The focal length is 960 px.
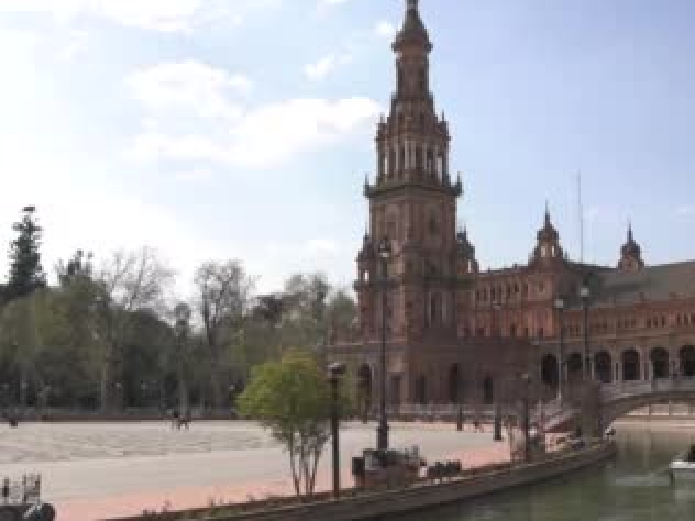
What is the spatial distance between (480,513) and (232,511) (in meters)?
8.84

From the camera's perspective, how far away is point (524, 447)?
126ft

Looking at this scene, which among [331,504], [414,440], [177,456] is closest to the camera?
[331,504]

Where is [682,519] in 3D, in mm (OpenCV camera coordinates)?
(9538, 7385, 26877)

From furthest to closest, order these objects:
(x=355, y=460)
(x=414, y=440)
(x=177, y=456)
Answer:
(x=414, y=440) > (x=177, y=456) > (x=355, y=460)

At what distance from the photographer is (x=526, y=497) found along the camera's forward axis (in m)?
32.7

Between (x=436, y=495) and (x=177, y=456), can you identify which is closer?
(x=436, y=495)

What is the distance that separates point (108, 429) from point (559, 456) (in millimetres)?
37686

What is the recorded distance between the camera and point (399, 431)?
6528cm

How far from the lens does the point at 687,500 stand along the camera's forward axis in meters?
31.1

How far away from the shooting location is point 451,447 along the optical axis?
159 ft

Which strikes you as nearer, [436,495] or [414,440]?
[436,495]

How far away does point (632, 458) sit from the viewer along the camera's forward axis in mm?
50808

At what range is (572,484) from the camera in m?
37.0

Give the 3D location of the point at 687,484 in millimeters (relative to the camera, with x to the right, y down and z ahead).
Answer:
(12738, 8418, 35379)

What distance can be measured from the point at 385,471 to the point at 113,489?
7.89 meters

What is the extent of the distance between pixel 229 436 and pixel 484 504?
32.4 m

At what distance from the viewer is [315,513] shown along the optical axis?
80.0 feet

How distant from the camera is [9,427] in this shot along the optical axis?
225ft

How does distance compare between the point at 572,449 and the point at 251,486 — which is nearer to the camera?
the point at 251,486

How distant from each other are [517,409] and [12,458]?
43.3 meters

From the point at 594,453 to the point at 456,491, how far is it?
16.8 meters

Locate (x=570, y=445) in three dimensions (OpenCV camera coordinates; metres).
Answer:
(10.46, 8.65, 44.54)
